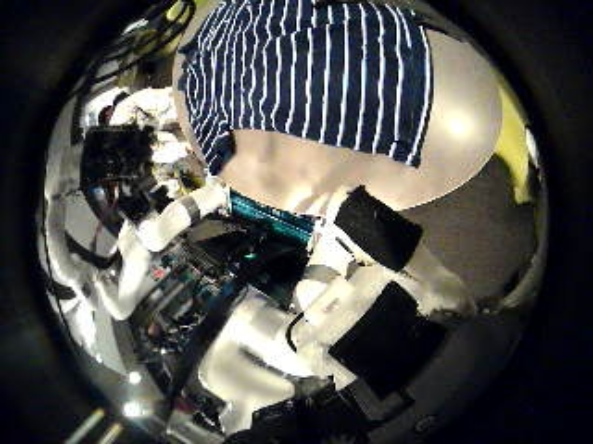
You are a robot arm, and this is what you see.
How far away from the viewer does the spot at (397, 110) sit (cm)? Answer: 13.4 cm
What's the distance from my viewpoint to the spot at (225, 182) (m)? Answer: 0.380 m
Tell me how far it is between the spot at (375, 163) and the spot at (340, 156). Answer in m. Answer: 0.060 m
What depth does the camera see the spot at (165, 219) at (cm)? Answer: 31.9 cm
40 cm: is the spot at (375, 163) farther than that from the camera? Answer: no
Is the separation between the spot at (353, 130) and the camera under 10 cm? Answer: no
